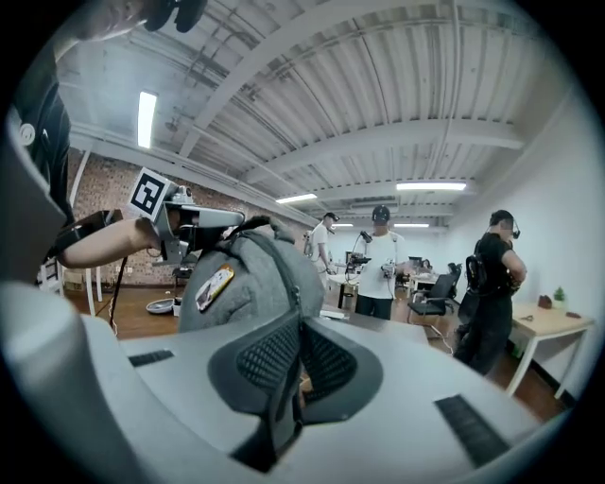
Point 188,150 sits 1.95 m from the camera.
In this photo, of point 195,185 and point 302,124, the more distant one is point 195,185.
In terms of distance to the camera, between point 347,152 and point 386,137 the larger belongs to point 347,152.
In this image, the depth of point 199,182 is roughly 2.83 m.
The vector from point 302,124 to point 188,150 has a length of 2.08 m.
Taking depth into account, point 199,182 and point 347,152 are 3.23 m apart.
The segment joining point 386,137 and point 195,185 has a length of 3.96 m.
